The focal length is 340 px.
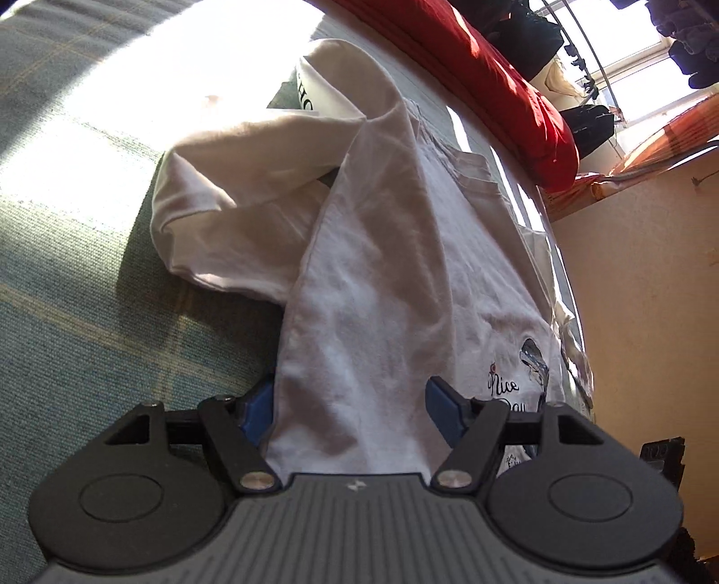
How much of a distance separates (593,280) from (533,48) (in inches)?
58.62

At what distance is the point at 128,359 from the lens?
103 mm

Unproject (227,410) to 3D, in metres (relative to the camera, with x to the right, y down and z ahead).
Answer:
(-0.037, 0.031, 0.088)

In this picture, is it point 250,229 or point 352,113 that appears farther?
point 352,113

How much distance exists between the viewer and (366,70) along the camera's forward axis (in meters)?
0.22

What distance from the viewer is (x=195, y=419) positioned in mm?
83

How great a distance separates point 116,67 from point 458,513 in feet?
0.83

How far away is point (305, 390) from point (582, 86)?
2.91 meters

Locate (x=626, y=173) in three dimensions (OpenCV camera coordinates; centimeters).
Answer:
(166.9, -80.0, 144.5)

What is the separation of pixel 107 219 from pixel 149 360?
0.06 metres

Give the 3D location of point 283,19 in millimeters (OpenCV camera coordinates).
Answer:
(-82, -326, 276)

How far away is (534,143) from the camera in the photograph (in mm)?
754

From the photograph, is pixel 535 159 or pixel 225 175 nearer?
pixel 225 175

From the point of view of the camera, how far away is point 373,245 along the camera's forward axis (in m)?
0.18

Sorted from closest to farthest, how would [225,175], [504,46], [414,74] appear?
[225,175] < [414,74] < [504,46]

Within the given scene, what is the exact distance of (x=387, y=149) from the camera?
201mm

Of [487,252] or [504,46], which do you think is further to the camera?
[504,46]

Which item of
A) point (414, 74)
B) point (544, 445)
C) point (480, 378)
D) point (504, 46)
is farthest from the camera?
point (504, 46)

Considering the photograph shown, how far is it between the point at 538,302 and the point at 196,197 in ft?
1.49

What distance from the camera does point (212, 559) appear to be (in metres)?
0.04

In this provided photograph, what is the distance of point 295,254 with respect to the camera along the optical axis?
0.16 meters

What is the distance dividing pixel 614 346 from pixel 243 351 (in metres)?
1.91

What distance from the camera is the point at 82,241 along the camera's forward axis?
10.0cm
